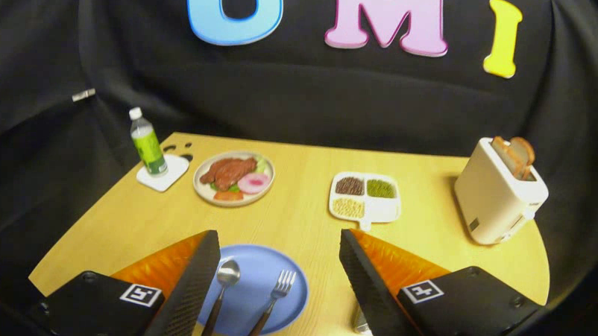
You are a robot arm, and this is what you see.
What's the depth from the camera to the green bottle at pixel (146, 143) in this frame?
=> ~51.9 cm
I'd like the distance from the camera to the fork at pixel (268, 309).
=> ~30.8 cm
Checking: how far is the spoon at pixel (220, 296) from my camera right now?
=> ~31.9 cm
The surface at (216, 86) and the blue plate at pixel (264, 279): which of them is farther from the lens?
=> The surface at (216, 86)
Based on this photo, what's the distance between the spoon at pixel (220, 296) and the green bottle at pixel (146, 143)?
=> ~44.1 cm
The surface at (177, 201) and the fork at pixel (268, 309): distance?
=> ~35.3 cm
